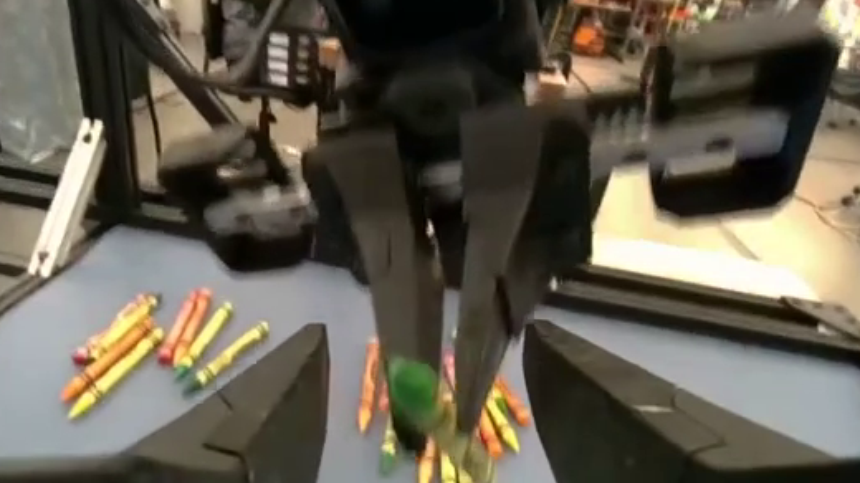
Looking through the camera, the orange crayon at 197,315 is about 17.0 in away.
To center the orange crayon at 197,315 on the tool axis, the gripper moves 6.0 in left and 5.4 in down.
